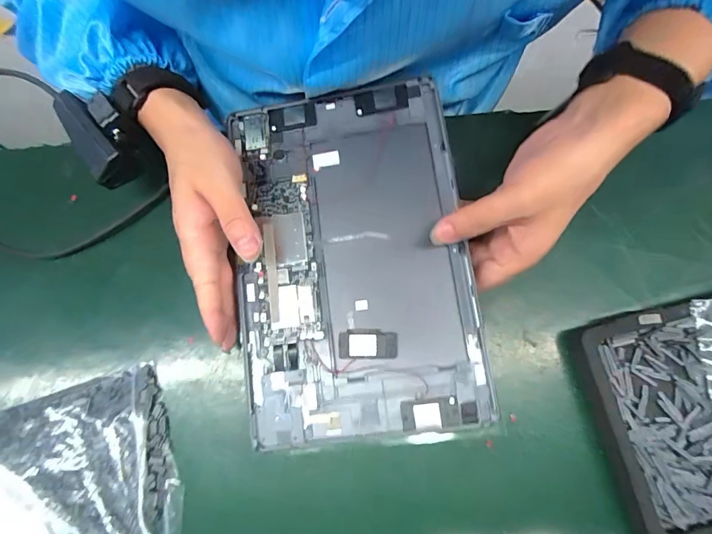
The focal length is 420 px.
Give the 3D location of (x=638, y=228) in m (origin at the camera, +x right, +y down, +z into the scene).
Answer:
(0.234, -0.032, 0.345)

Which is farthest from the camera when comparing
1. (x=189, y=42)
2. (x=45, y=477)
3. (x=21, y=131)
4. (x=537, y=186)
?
(x=21, y=131)

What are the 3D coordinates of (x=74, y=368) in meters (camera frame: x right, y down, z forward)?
(-0.216, 0.078, 0.321)

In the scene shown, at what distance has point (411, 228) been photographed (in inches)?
12.00

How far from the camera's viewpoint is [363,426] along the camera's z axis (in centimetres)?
28.1

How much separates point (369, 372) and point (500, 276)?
0.369ft

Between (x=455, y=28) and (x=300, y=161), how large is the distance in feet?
0.456

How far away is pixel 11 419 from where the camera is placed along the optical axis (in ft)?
0.996

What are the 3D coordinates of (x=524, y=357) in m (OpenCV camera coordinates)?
(0.131, 0.070, 0.325)

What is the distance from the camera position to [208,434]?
0.311m

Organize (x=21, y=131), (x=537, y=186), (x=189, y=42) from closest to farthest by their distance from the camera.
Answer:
(x=537, y=186), (x=189, y=42), (x=21, y=131)

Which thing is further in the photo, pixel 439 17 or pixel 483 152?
pixel 483 152

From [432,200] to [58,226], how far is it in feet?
1.002

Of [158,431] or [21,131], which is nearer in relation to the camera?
[158,431]

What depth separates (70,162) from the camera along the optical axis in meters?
0.351

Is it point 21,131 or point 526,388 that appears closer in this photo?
point 526,388

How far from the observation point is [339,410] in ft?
0.935

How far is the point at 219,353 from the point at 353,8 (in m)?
0.252

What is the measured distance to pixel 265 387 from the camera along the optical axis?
0.292 metres

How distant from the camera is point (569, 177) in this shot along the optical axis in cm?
24.5

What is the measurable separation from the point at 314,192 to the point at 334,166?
0.085 feet

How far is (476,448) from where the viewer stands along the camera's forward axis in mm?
314

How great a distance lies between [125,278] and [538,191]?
12.49 inches
